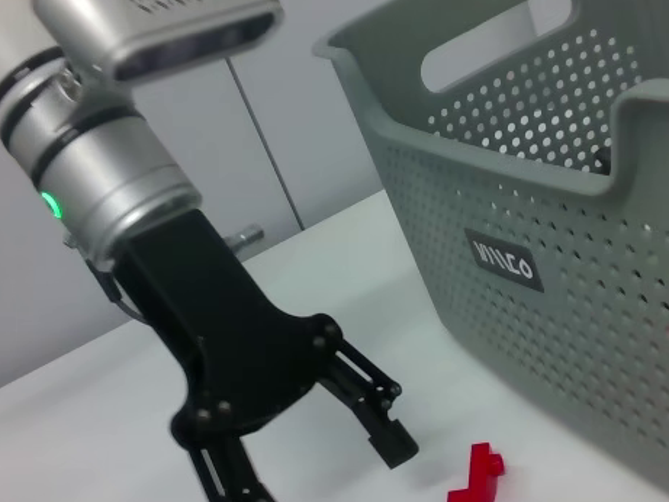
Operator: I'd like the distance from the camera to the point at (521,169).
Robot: 327 mm.
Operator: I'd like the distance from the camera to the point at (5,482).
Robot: 610 mm.
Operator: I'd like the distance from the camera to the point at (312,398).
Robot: 549 mm.
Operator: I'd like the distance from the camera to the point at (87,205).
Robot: 387 mm.
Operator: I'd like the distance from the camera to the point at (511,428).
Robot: 451 mm.
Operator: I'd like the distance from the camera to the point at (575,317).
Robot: 356 mm.
